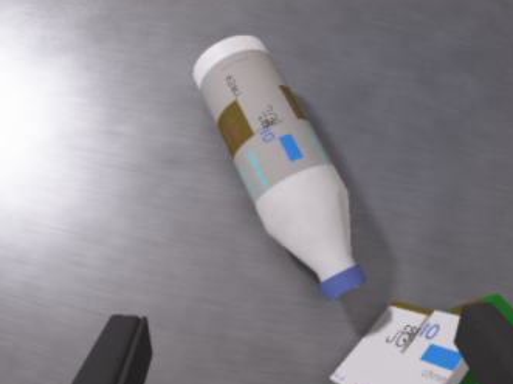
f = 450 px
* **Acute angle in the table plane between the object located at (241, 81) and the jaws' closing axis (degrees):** 66
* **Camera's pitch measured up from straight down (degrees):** 23
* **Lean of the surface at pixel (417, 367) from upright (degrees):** 28
